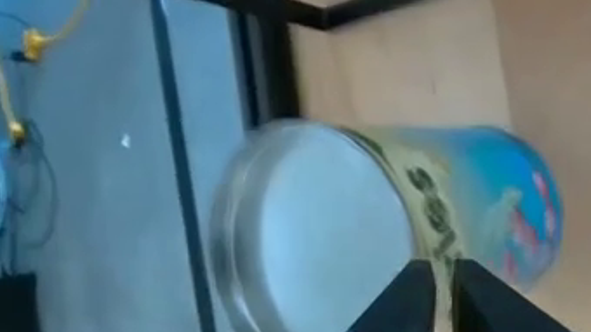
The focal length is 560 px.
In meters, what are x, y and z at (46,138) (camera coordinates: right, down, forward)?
(-0.936, -0.102, 2.328)

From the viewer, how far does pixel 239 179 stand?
13.2 centimetres

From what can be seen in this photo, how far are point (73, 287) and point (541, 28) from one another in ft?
7.58

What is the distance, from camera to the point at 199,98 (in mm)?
1682

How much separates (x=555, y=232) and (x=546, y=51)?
63 millimetres

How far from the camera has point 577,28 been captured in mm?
180

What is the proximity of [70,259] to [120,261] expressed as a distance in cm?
34.3

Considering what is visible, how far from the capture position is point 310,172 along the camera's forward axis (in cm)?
12.2

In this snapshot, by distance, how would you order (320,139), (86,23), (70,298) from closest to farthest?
(320,139), (86,23), (70,298)

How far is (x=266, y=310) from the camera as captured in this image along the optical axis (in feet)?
0.43

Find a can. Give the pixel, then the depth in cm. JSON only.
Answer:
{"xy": [365, 240], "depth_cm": 11.4}

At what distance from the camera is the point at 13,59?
8.102ft

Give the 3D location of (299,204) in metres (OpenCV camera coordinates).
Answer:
(0.001, 0.008, 0.124)

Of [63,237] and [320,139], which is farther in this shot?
[63,237]

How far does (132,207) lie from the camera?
6.385ft

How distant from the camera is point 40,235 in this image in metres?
2.40
